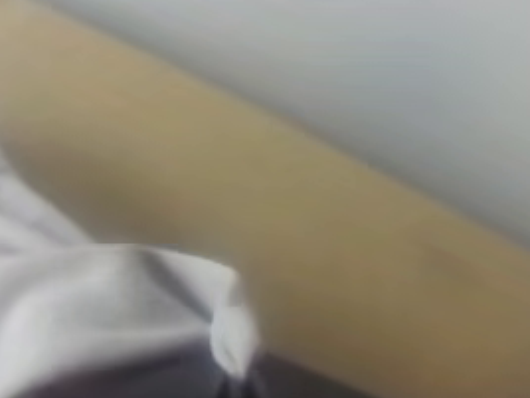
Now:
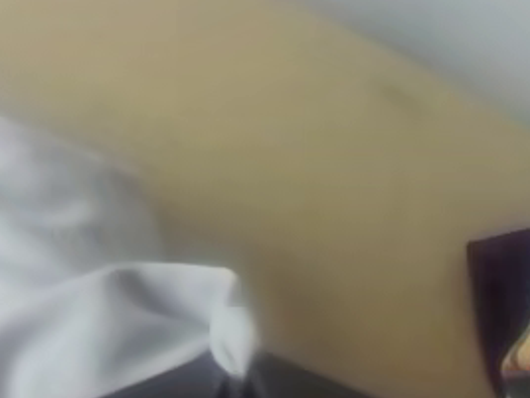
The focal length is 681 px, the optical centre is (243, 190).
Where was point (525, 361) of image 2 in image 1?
out of view
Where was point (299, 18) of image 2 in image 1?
[334, 166]
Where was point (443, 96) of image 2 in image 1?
[493, 254]
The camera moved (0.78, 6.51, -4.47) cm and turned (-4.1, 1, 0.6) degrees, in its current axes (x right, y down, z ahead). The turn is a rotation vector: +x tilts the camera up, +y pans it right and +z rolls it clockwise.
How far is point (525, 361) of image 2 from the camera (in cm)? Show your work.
Match in image 1: out of view, so can't triangulate
Estimated depth ≈ 22.4 cm
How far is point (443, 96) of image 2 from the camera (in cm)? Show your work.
Match in image 1: (493, 254)
Lens distortion: too large to triangulate
Estimated depth ≈ 39.5 cm
